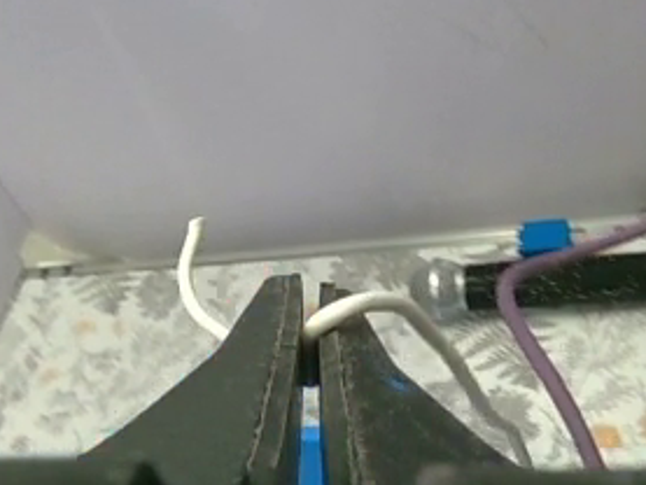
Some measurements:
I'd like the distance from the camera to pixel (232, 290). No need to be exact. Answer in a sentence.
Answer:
Pixel (232, 290) sits about 35 inches away.
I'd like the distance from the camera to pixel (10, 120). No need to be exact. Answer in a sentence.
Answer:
Pixel (10, 120) sits about 36 inches away.
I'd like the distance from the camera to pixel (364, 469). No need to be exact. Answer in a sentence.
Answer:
Pixel (364, 469) sits about 3 inches away.
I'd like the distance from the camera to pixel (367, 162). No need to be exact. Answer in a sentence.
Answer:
Pixel (367, 162) sits about 33 inches away.
